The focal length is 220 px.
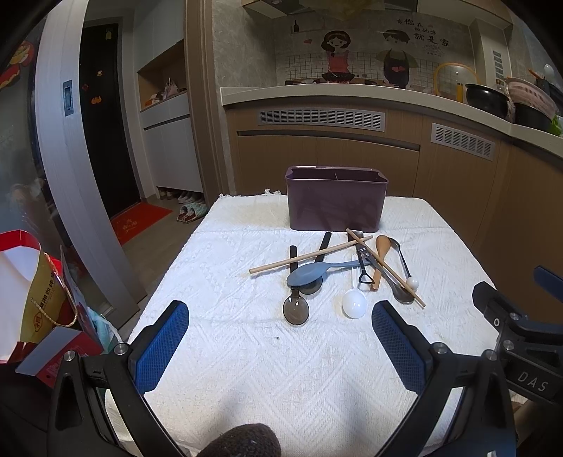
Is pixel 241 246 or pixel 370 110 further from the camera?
pixel 370 110

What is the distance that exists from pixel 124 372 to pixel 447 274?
1.372ft

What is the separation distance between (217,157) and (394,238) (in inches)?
38.48

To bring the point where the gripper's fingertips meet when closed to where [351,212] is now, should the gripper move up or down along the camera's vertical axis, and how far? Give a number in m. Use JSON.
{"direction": "up", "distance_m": 0.084}

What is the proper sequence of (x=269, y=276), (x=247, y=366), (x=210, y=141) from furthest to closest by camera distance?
(x=210, y=141)
(x=269, y=276)
(x=247, y=366)

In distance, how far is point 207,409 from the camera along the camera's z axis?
6.34 inches

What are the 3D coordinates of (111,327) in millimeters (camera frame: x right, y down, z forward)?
(-541, 283, 495)

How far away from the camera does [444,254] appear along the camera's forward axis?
332mm

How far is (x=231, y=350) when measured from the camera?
0.735 ft

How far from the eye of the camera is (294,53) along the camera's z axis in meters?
1.11

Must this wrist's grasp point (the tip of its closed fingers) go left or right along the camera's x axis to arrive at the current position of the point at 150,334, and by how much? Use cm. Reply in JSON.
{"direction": "left", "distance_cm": 5.4}

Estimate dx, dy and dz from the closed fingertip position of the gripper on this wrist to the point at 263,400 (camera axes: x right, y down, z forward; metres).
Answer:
(-0.017, 0.127, 0.042)

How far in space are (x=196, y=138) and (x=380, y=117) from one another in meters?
0.92

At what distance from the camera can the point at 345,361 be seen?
0.669 feet

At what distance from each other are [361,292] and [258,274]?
0.514 feet

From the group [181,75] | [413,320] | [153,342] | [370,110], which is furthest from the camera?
[181,75]

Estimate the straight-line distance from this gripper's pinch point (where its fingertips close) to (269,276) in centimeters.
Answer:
19.8

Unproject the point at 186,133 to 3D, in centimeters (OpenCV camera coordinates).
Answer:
(-72.5, -82.0, 141.4)

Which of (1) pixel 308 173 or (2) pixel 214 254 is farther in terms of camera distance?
(1) pixel 308 173

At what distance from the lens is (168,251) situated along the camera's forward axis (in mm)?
1268

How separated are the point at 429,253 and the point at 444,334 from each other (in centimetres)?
17.7

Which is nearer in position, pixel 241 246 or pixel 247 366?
pixel 247 366

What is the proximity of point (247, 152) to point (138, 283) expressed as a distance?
88.2 centimetres

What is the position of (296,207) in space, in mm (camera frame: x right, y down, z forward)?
(31, -59, 402)

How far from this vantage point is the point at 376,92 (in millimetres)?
618

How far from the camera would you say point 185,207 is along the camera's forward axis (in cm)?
164.7

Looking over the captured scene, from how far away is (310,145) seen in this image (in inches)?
35.49
